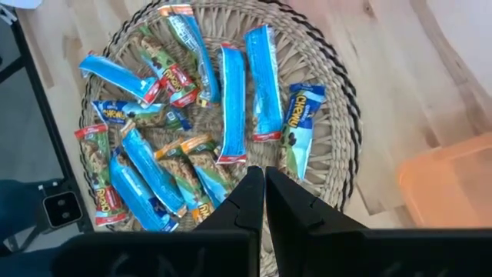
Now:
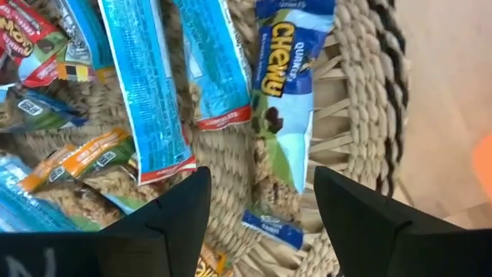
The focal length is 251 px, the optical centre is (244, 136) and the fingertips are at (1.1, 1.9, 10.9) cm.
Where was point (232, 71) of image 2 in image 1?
[275, 113]
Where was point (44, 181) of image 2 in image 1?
[164, 155]
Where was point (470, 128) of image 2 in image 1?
[394, 159]
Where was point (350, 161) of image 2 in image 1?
[330, 169]
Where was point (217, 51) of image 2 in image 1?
[270, 103]
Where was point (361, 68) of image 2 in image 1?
[338, 121]
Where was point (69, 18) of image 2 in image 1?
[207, 79]
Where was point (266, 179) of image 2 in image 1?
[283, 168]
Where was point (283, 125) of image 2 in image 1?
[296, 142]
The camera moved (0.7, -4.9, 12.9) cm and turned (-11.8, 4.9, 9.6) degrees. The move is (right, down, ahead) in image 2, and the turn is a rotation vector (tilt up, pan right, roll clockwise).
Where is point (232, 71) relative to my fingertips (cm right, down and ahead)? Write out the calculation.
Same point in image 1: (275, 113)
Lens distortion: small
Corrected for the turn = (275, 113) rotated by (11.8, -4.9, -9.6) degrees = (245, 56)
Parallax in y = 56 - 71 = -15 px
Pixels from centre = 56 - 136 = -80 px
Depth = (focal length * move down - pixels from centre * move ahead) / parallax = (251 * (-4.9) - (-80) * 12.9) / (-15) = (-1229.9 - (-1032)) / (-15) = -197.9 / (-15) = 13.2 cm
Right of the camera = (x - centre x) * depth / focal length = (232 - 244) * 13.2 / 251 = -0.6 cm
Down from the camera = (y - centre y) * depth / focal length = (71 - 136) * 13.2 / 251 = -3.4 cm
Offset = (right, down, depth) - fingertips = (-0.6, -3.4, 13.2) - (1.1, 1.9, 10.9) = (-1.7, -5.3, 2.3) cm
Would the fingertips close on that exact spot? no
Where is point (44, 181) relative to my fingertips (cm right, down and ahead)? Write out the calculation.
Same point in image 1: (164, 155)
Lens distortion: small
Corrected for the turn = (164, 155) rotated by (11.8, -4.9, -9.6) degrees = (140, 118)
Parallax in x = 140 - 44 = 96 px
Pixels from centre = 140 - 244 = -104 px
Depth = (focal length * move right - pixels from centre * move ahead) / parallax = (251 * 0.7 - (-104) * 12.9) / 96 = (175.7 - (-1341.6)) / 96 = 1517.3 / 96 = 15.8 cm
Right of the camera ~ -12.8 cm
Down from the camera ~ 2.8 cm
Offset = (right, down, depth) - fingertips = (-12.8, 2.8, 15.8) - (1.1, 1.9, 10.9) = (-13.9, 0.9, 4.9) cm
Would the fingertips close on that exact spot? no
